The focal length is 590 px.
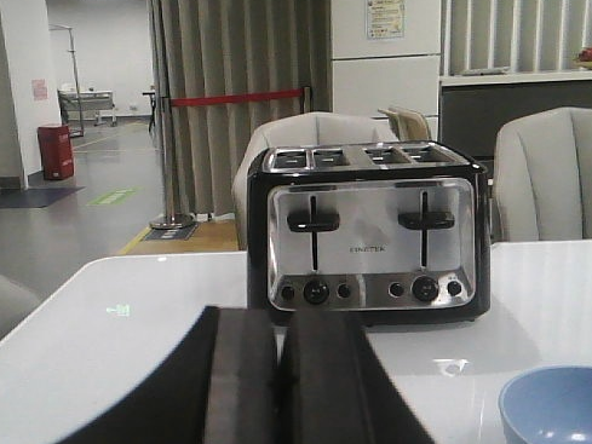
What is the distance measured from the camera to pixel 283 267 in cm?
63.2

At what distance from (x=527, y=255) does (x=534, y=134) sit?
59.4cm

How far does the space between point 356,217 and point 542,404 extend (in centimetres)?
25.6

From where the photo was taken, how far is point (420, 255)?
2.061ft

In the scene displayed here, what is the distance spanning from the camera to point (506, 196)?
50.70 inches

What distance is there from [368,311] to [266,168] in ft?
0.62

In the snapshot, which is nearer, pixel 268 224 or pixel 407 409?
pixel 407 409

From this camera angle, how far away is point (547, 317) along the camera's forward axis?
66.7cm

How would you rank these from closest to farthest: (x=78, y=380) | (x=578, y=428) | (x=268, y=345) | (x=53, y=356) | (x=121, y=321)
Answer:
(x=268, y=345) < (x=578, y=428) < (x=78, y=380) < (x=53, y=356) < (x=121, y=321)

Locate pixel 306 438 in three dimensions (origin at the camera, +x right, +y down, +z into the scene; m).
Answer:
(0.001, 0.029, 0.080)

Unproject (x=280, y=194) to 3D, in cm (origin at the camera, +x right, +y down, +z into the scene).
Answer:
(-1.6, -2.9, 61.4)

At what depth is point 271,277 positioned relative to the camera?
63.3cm

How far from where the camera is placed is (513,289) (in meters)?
0.75

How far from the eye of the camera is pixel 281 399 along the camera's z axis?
9.2cm

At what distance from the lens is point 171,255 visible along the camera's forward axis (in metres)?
0.94

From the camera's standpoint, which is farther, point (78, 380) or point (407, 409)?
point (78, 380)

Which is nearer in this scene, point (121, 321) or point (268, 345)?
point (268, 345)

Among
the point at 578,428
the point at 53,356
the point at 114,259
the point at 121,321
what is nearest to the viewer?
the point at 578,428

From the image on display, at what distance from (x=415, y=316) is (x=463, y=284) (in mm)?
60

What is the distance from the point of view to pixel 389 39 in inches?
125.99

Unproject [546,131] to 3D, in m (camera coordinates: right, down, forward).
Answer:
(0.576, -0.209, 1.386)

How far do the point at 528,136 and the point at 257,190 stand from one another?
95.6cm

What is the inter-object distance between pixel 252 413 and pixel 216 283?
729mm
